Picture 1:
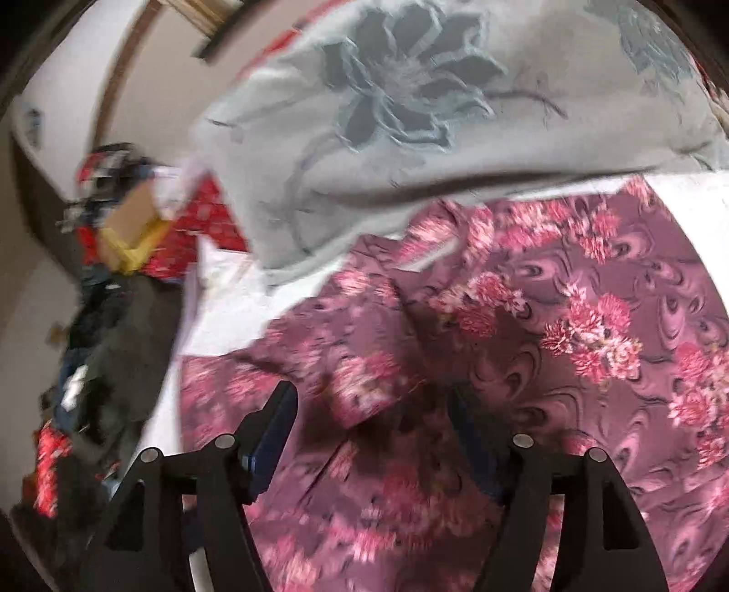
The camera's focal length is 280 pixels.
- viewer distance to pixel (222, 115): 24.0 cm.
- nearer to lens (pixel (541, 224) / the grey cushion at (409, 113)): Pixel (541, 224).
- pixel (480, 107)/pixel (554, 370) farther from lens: Pixel (480, 107).
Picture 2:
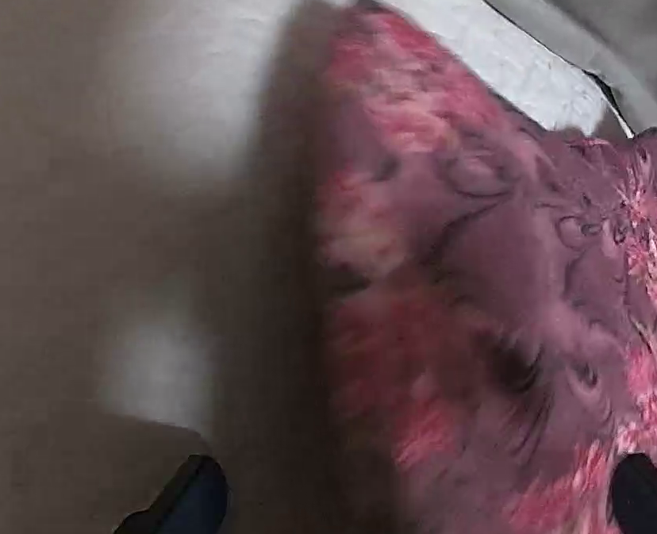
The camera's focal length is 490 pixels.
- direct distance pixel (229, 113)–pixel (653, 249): 19.4 cm.
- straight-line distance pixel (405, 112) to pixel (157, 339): 9.5 cm.
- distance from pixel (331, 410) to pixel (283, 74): 9.7 cm.
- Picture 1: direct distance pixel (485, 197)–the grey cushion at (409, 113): 9.7 cm.
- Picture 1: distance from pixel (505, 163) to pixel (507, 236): 7.0 cm.
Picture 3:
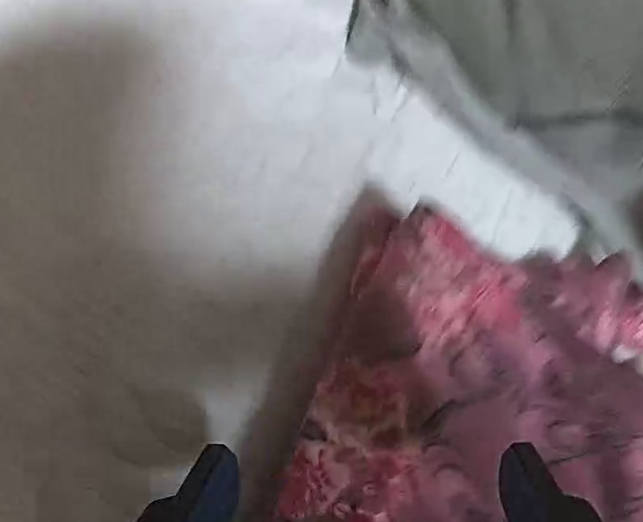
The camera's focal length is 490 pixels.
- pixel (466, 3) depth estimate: 20.6 cm.
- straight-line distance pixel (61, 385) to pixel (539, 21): 23.7 cm.
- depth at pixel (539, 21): 19.5 cm.
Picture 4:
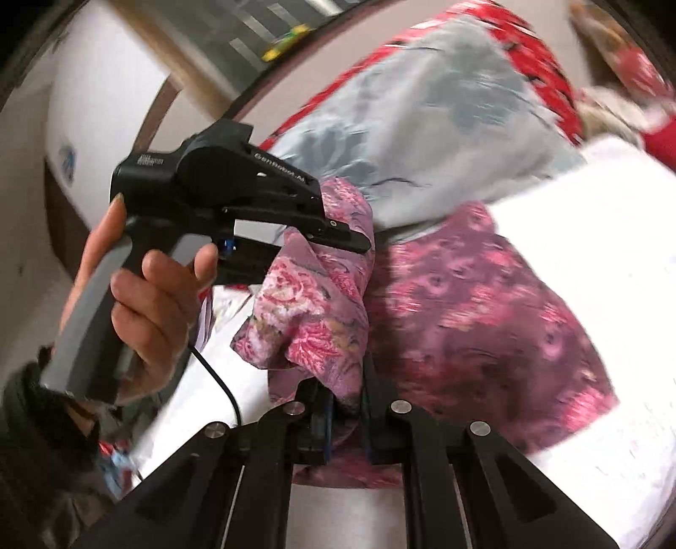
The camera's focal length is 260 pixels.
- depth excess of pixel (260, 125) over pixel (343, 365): 58.7 cm.
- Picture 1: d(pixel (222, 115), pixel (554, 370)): 39.2 cm.
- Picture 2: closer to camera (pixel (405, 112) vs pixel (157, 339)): Pixel (157, 339).
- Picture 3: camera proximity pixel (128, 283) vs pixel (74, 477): Pixel (74, 477).
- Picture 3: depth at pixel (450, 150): 22.7 cm.
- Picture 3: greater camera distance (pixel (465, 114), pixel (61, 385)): Pixel (465, 114).
